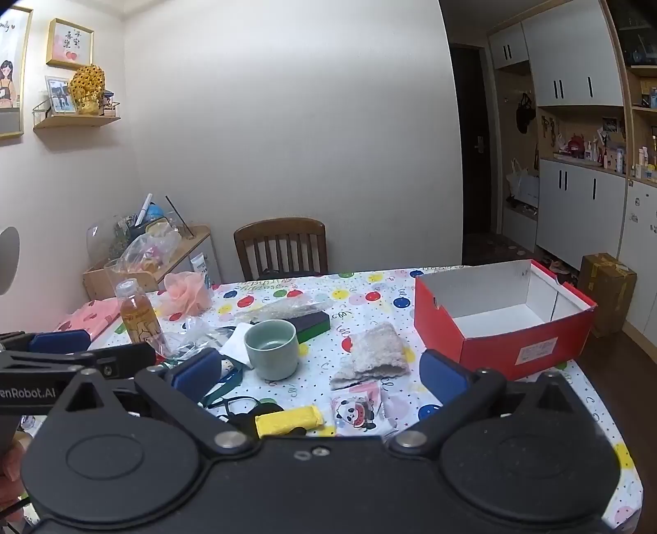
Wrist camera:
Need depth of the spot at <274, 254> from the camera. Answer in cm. 153.3 centimetres
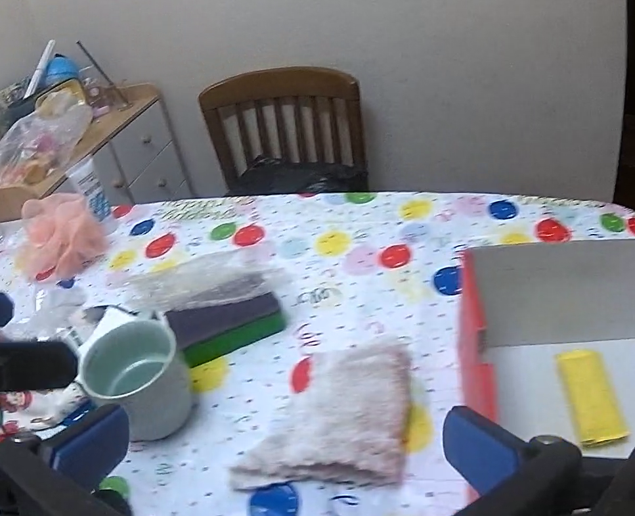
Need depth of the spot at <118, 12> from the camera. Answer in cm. 118.3 centimetres
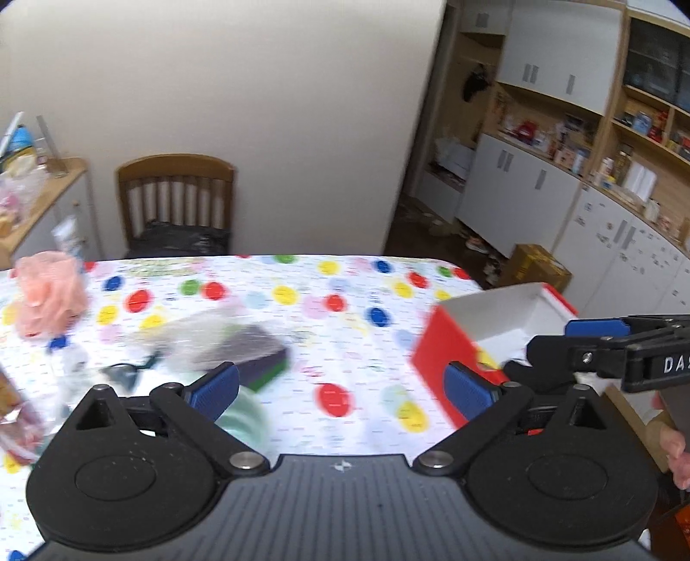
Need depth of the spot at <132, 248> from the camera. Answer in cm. 95.2 centimetres
